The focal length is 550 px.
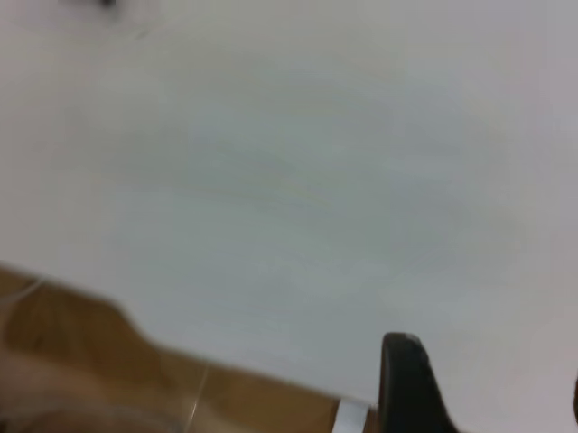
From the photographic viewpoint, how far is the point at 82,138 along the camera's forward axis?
49.9 cm

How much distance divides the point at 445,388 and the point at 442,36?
0.52 metres

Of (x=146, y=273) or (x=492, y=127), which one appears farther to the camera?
(x=492, y=127)

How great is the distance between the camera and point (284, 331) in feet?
1.48

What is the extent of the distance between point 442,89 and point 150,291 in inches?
13.05

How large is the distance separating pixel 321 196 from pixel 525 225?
18.3 centimetres

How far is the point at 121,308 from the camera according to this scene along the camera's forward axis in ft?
1.48

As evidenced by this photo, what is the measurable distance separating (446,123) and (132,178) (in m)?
0.29

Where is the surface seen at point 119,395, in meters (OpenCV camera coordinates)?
(-0.143, 0.153, 0.483)

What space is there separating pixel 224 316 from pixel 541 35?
1.376 ft

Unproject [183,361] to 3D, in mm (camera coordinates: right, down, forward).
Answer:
(-88, 123, 482)

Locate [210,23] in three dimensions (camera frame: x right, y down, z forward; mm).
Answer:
(-72, -195, 545)

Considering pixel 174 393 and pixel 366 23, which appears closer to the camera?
pixel 174 393

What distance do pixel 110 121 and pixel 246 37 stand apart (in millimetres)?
155

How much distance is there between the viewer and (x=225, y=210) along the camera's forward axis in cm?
48.3

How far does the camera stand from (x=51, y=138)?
49.8 cm

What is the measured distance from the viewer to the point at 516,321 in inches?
18.19

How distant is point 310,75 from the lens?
20.92 inches

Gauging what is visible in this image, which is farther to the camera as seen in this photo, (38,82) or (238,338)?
(38,82)

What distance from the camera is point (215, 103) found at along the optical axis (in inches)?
20.35

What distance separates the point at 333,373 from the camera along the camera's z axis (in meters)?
0.44
